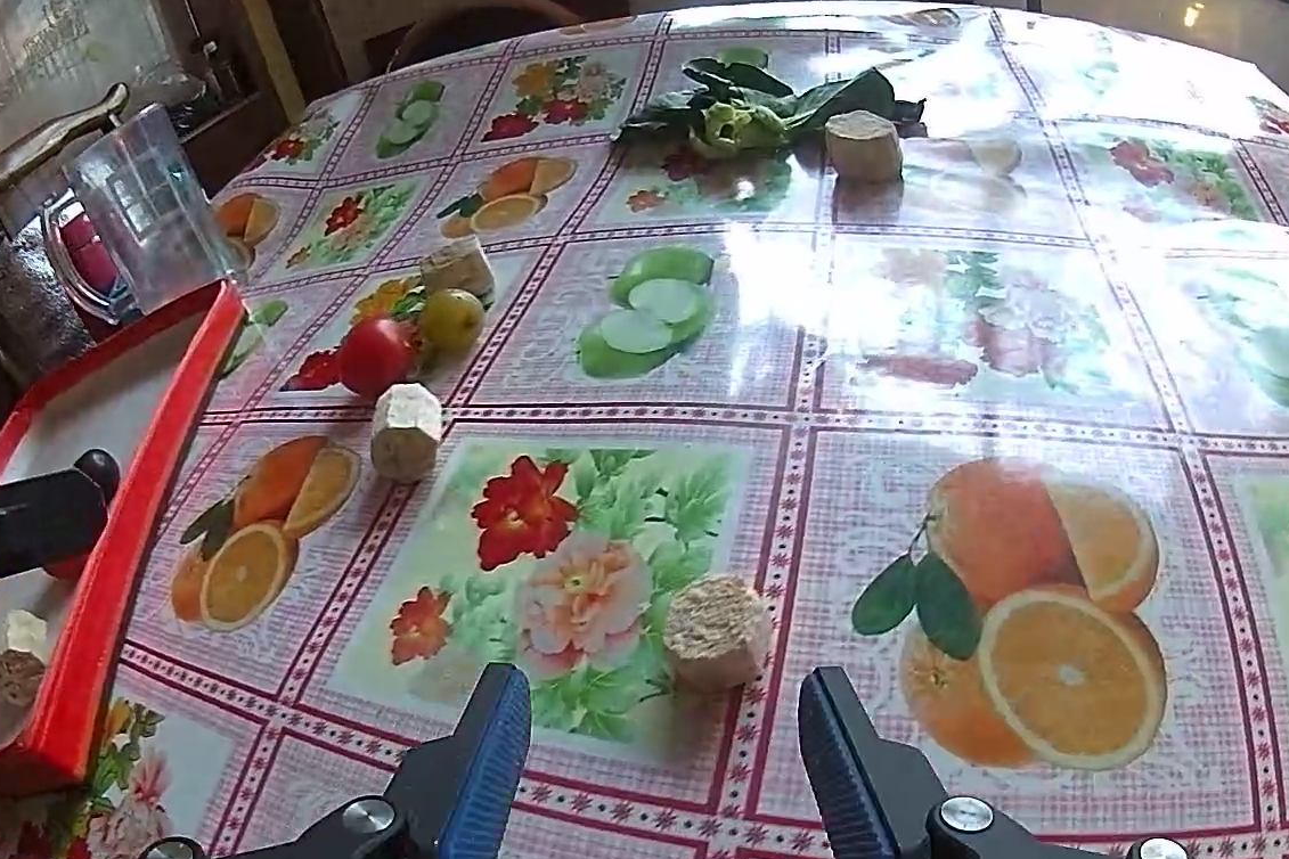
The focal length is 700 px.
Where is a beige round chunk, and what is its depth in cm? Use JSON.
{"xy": [717, 633], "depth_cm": 14.3}
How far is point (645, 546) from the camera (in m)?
0.186
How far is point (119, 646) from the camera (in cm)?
20.0
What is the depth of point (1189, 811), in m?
0.105
